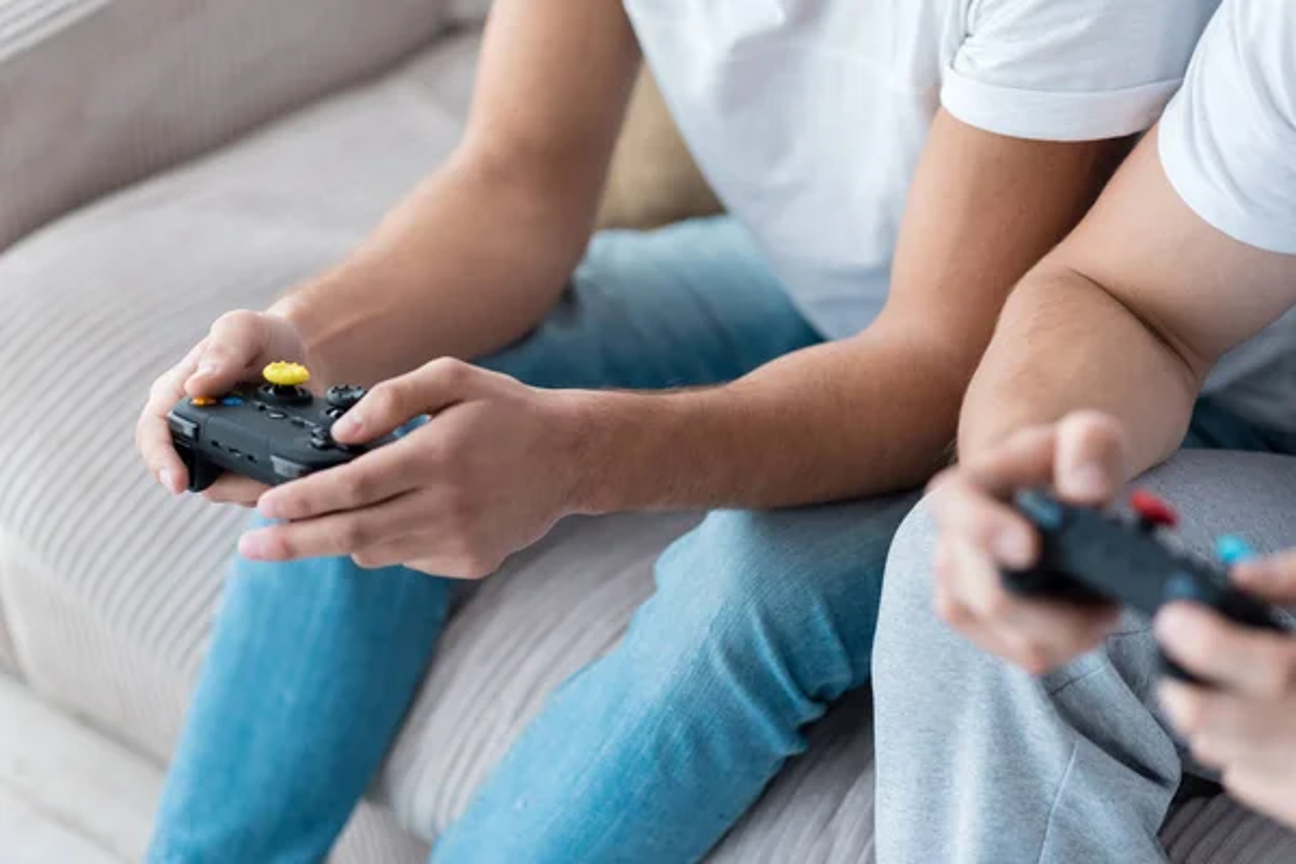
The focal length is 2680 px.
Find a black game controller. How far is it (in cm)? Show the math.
Position in the image: (1130, 564)
Edges: (1014, 502), (1288, 618)
Size in the image = √((1288 - 1014)² + (618 - 502)²) = 298 px
Actual size ≈ 13.5 cm
Depth = focal length × actual size / size in the image = 2680 × 13.5 / 298 = 121.4 cm
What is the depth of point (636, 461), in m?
1.64
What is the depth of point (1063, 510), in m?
1.22
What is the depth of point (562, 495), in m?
1.61
